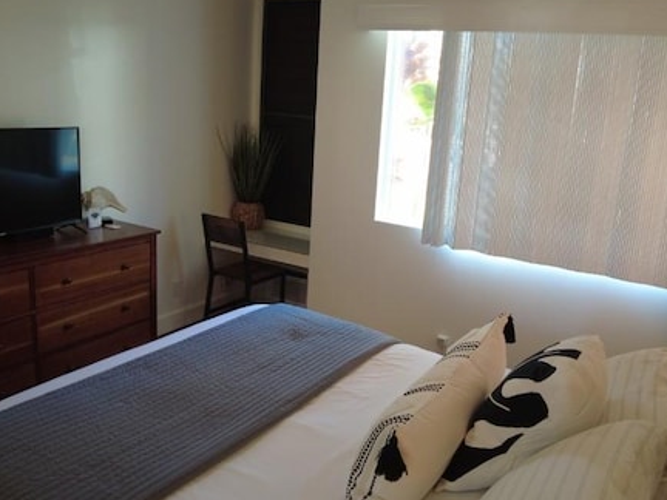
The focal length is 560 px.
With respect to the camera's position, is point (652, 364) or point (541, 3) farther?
point (541, 3)

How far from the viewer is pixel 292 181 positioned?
13.9 ft

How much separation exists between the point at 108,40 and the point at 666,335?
345cm

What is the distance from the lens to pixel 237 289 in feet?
14.8

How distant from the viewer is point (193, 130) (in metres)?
3.99

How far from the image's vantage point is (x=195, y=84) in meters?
3.93

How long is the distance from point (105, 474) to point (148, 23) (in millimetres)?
2910

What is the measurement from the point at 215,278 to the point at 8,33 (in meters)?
2.07

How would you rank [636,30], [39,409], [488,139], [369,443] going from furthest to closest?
[488,139] → [636,30] → [39,409] → [369,443]

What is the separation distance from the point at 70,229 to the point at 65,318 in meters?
0.53

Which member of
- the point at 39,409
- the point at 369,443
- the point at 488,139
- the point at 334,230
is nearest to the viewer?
the point at 369,443

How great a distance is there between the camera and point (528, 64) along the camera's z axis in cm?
269

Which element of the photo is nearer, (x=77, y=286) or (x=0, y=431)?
(x=0, y=431)

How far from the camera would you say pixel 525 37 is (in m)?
2.68

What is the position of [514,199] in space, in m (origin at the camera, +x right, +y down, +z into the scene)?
(0.94, -0.26, 2.85)

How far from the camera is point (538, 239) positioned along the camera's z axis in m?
2.83

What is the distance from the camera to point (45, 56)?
3.10m

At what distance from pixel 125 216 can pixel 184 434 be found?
2350 mm

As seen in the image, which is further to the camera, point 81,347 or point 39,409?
point 81,347

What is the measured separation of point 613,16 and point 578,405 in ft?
6.26

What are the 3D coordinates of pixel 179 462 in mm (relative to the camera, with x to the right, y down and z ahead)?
(-403, 561, 1560)

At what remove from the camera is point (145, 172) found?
12.3 feet

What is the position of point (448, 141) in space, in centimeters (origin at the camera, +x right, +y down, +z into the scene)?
(63, -59, 300)
